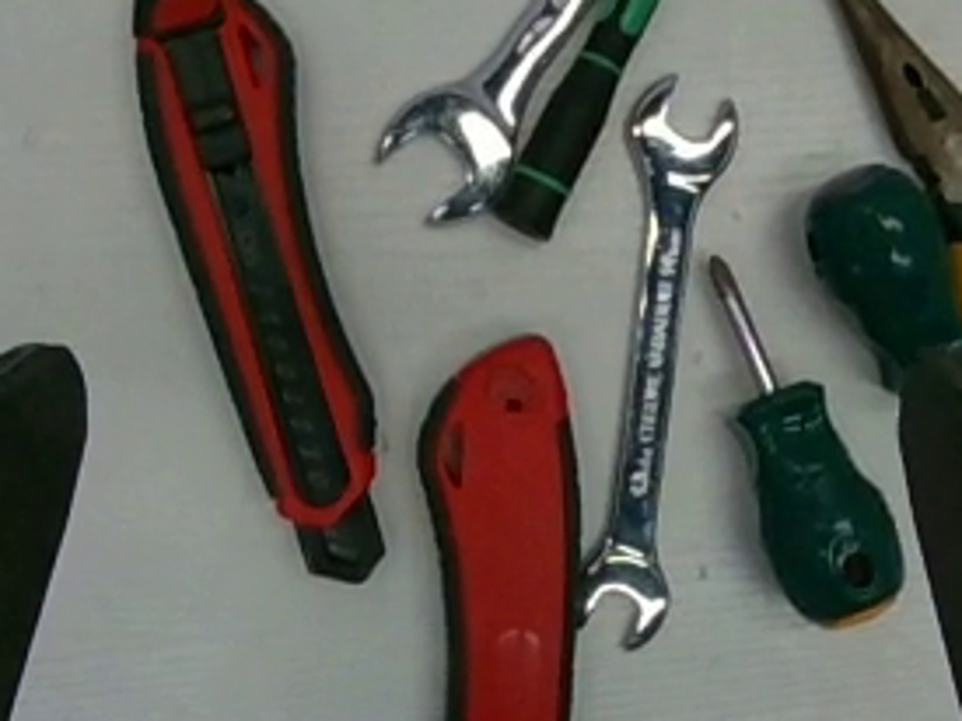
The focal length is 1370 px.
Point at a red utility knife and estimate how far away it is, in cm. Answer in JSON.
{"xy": [505, 645], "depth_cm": 33.0}
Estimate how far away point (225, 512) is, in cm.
34.4
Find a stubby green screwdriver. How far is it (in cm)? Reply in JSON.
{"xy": [813, 488], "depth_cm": 33.5}
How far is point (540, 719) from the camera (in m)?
0.33
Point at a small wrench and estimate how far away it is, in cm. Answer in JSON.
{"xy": [645, 365], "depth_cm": 35.8}
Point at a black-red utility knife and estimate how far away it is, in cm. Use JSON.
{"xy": [253, 260], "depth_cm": 33.4}
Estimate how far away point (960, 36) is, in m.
0.38
